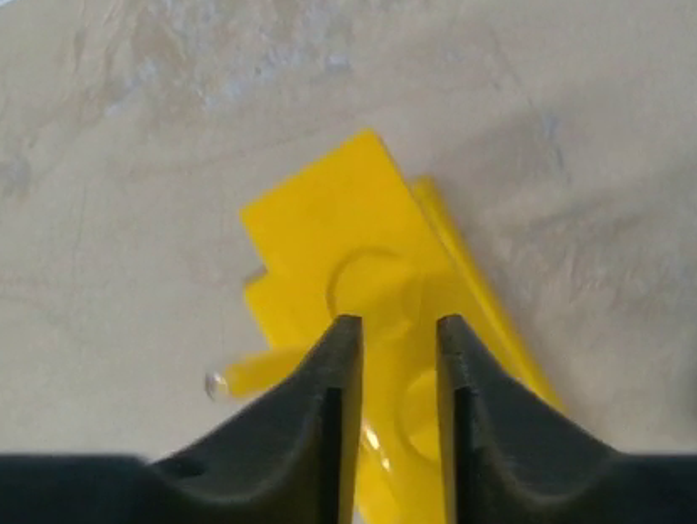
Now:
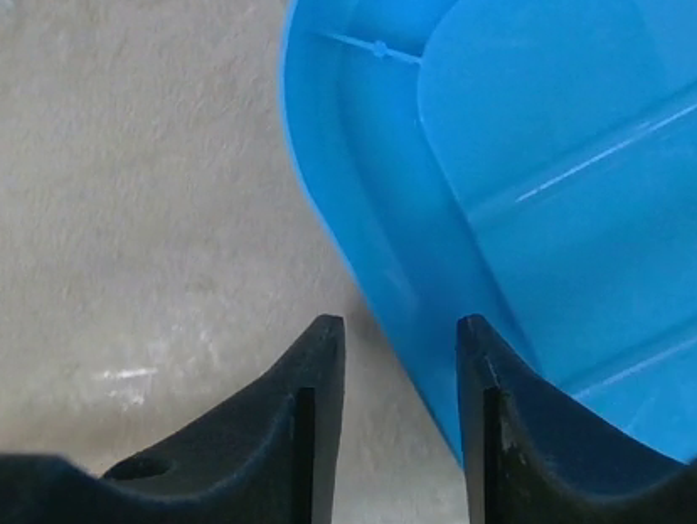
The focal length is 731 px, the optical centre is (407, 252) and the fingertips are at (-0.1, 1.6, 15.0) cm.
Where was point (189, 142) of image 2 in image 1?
[633, 402]
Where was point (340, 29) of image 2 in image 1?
out of view
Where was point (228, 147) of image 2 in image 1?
[657, 409]
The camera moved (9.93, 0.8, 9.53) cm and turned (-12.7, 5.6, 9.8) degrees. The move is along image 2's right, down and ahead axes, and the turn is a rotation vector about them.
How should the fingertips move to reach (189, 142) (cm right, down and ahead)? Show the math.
In image 1: (633, 402)
Lens distortion: small
With the camera's turn undone = (633, 402) rotated by (12.7, -5.6, -9.8) degrees = (562, 204)
Parallax in x = 562 − 189 = 373 px
Pixels from centre = 562 − 407 = 155 px
Depth = (focal length × move right − pixels from centre × move ahead) ÷ parallax = (731 × 9.93 − 155 × 9.53) ÷ 373 = (7258.83 − 1477.15) ÷ 373 = 5781.68 ÷ 373 = 15.5 cm
Right of the camera = (x − centre x) × depth ÷ focal length = (189 − 407) × 15.5 ÷ 731 = -4.6 cm
Down from the camera = (y − centre y) × depth ÷ focal length = (142 − 252) × 15.5 ÷ 731 = -2.3 cm
Offset = (right, down, depth) − fingertips = (-4.6, -2.3, 15.5) − (-0.1, 1.6, 15.0) = (-4.5, -3.9, 0.5) cm
Would closing now pinch that exact spot? no
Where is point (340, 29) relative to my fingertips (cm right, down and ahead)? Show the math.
In image 1: out of view, so can't triangulate
Depth ≈ 14.0 cm
Right of the camera = (x − centre x) × depth ÷ focal length = (340 − 407) × 14.0 ÷ 731 = -1.3 cm
Down from the camera = (y − centre y) × depth ÷ focal length = (29 − 252) × 14.0 ÷ 731 = -4.3 cm
Offset = (right, down, depth) − fingertips = (-1.3, -4.3, 14.0) − (-0.1, 1.6, 15.0) = (-1.2, -5.9, -1.0) cm
Would closing now pinch that exact spot? no
